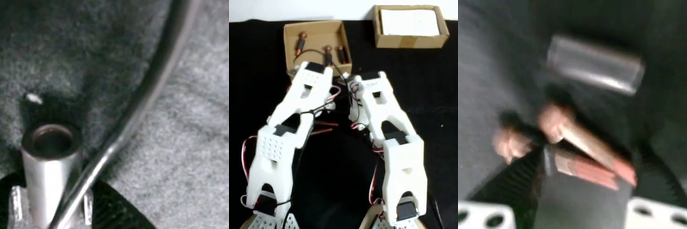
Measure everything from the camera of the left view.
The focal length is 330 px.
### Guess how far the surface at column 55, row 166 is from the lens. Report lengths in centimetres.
10.1 centimetres

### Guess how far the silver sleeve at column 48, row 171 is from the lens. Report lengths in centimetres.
10.2 centimetres

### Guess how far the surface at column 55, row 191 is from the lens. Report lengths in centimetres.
10.8 centimetres

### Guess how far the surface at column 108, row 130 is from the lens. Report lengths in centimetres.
12.6 centimetres

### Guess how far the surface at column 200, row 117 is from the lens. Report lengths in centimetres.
11.4 centimetres

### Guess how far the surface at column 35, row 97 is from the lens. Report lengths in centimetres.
11.8 centimetres

